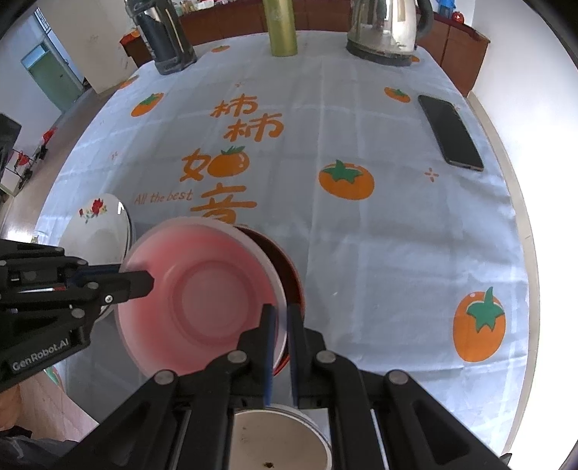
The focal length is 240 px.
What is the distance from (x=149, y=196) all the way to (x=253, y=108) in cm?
21.0

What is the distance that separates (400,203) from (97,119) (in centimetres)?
79.1

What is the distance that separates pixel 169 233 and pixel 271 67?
0.435 m

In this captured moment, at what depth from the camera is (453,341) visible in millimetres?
177

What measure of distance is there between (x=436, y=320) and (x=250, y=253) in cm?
19.3

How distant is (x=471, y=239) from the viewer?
8.53 inches

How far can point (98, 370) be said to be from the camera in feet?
0.628

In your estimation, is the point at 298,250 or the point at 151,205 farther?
the point at 151,205

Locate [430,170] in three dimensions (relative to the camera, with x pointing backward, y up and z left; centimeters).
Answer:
(-25.7, 8.7, -18.4)

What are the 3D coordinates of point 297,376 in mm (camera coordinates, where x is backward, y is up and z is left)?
(-71, -49, -3)

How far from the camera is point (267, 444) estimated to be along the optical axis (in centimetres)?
15.6

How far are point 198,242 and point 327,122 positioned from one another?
25.4 centimetres

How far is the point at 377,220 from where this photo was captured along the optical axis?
237 mm

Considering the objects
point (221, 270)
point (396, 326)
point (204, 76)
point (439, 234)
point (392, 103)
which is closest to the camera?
point (221, 270)

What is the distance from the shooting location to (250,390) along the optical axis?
2.52 inches

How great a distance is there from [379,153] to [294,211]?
0.140 meters

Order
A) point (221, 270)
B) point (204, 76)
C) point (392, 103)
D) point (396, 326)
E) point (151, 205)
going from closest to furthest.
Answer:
1. point (221, 270)
2. point (396, 326)
3. point (151, 205)
4. point (392, 103)
5. point (204, 76)

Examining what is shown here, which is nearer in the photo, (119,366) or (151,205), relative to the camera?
(119,366)

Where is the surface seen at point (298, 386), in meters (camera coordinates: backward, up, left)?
(-0.067, -0.050, -0.004)

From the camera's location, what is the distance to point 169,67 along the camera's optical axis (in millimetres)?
450

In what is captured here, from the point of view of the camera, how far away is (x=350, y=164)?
0.270m

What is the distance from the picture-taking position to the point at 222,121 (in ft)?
1.086

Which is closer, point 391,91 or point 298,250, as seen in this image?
point 298,250
